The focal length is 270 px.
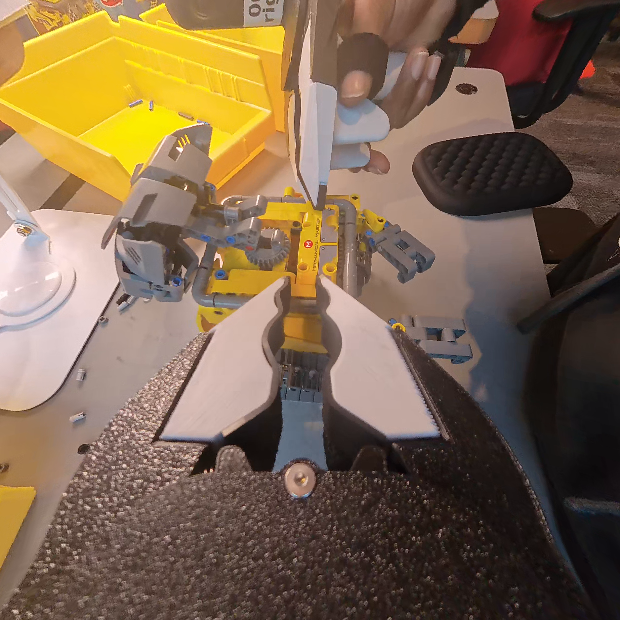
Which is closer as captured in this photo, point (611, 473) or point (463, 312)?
point (611, 473)

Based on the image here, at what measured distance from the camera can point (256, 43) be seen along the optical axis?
49.9cm

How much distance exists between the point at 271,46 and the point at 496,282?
562 millimetres

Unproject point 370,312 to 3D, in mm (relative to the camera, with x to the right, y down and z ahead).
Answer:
(24, 1, 107)

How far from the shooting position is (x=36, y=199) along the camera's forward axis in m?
0.353

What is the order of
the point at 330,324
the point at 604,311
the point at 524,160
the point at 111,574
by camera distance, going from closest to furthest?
the point at 111,574 < the point at 330,324 < the point at 604,311 < the point at 524,160

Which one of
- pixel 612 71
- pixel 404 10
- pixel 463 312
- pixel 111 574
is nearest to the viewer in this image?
pixel 111 574

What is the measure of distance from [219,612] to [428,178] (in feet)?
1.309

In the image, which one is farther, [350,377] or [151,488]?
[350,377]

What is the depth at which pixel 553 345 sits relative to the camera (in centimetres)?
24.1

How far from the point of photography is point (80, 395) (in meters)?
0.240

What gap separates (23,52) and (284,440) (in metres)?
0.383

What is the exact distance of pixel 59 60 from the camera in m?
0.360

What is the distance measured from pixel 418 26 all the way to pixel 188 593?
0.948ft

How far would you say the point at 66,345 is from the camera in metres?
0.258

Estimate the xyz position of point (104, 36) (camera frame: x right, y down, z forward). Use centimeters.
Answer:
(-29.6, -39.5, 38.6)

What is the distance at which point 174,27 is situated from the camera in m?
0.351

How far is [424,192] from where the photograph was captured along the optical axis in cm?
34.6

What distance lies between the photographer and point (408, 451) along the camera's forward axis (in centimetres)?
6.2

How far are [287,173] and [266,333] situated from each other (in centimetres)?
33.8

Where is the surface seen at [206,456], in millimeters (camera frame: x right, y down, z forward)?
(-23, 33, 61)

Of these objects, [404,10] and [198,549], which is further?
[404,10]

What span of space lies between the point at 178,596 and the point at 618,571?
264 millimetres
